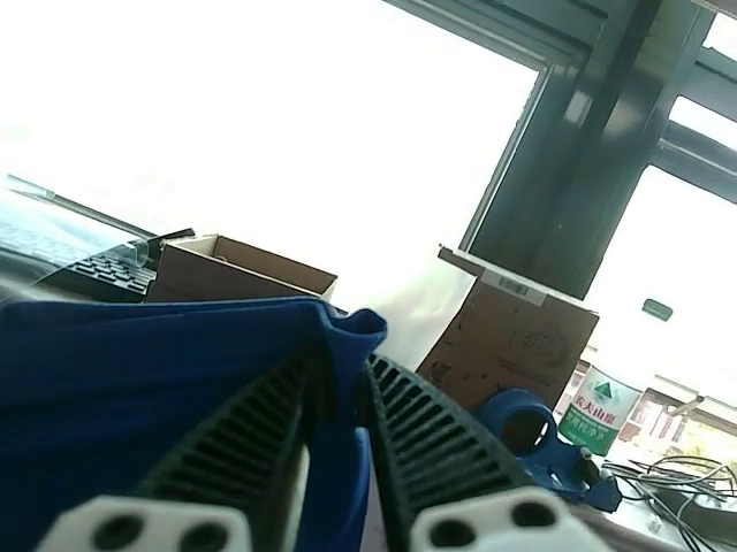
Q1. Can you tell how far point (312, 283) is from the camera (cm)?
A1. 62.3 centimetres

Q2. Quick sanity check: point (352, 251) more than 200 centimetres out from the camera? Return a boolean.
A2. false

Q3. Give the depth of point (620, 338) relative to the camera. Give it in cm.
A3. 59.6 centimetres

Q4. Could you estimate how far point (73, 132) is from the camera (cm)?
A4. 76.1 centimetres

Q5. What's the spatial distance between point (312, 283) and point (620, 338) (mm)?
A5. 358 millimetres

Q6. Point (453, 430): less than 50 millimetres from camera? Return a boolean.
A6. false

